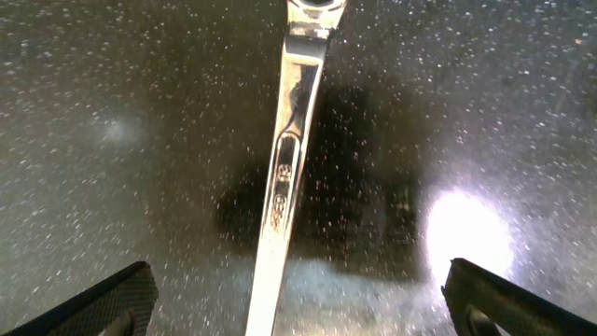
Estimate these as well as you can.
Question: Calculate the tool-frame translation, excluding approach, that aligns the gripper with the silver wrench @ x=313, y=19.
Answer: 4 mm right, 75 mm up

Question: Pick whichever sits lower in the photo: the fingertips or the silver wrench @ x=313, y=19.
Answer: the fingertips

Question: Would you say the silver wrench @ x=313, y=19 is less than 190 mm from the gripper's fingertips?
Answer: yes

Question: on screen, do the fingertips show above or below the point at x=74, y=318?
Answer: above

